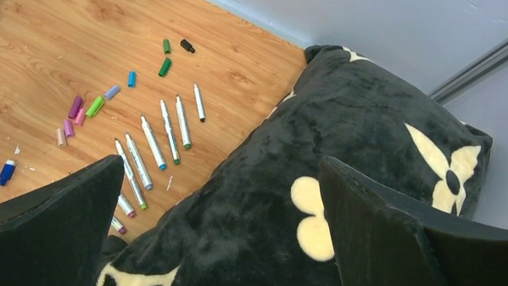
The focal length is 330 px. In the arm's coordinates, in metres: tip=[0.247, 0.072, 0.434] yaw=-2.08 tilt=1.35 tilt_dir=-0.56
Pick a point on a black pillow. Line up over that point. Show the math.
Black pillow: pixel (241, 255)
Where the gripper would land: (179, 241)
Gap right in the picture ≈ 0.065 m
Gap up in the picture ≈ -0.016 m
Picture right, in the arm's axes = (cos(yaw), sin(yaw)) = (cos(-2.08), sin(-2.08)) = (-0.487, -0.873)
Picture up, in the arm's axes = (-sin(yaw), cos(yaw)) = (0.873, -0.487)
Move = gap right × picture right + gap up × picture up = 0.065 × (-0.487, -0.873) + (-0.016) × (0.873, -0.487) = (-0.046, -0.049) m
New position = tip + move = (0.247, 0.072) + (-0.046, -0.049) = (0.201, 0.023) m
Distance to move = √((-0.046)² + (-0.049)²) = 0.067 m
Lined up before moving (within 0.02 m)? 0.067 ≥ 0.02, so no
